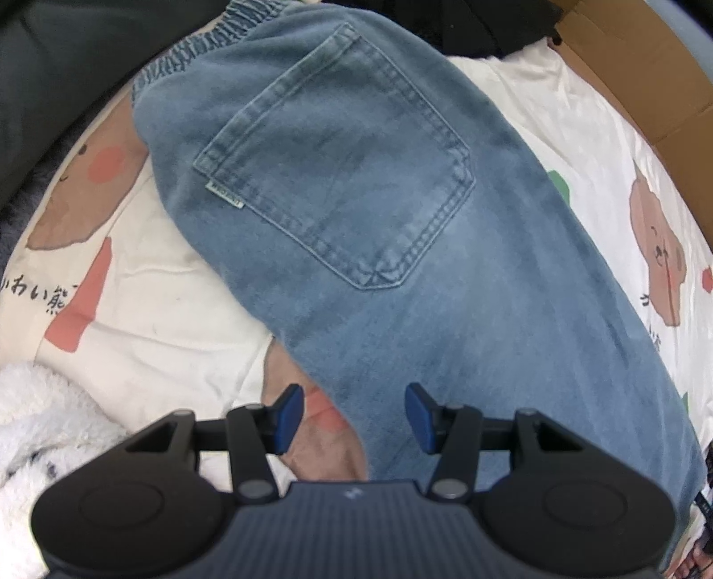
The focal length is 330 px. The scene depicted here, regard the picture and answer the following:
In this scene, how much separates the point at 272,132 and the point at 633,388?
0.423 meters

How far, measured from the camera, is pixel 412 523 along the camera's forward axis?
0.166 feet

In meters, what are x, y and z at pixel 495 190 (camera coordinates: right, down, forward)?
(0.111, -0.094, 0.233)

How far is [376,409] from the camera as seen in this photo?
0.670ft

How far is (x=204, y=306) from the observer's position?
21.0cm

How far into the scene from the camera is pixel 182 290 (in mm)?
210

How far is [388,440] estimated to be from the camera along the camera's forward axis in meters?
0.203

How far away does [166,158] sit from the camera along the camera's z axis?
0.172 metres

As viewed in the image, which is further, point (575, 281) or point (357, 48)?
point (575, 281)

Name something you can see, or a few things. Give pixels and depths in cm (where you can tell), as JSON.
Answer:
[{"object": "elastic waistband", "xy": [209, 45], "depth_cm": 15.8}, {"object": "dark cushion", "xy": [67, 53]}]

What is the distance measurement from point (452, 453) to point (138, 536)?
2.82 inches

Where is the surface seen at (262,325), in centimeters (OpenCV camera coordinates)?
(-6.0, 1.0, 21.3)

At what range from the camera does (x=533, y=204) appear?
238 mm

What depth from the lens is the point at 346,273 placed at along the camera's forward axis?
0.670 feet

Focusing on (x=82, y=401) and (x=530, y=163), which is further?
(x=530, y=163)

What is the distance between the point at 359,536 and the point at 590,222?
0.372 m

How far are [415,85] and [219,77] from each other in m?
0.131
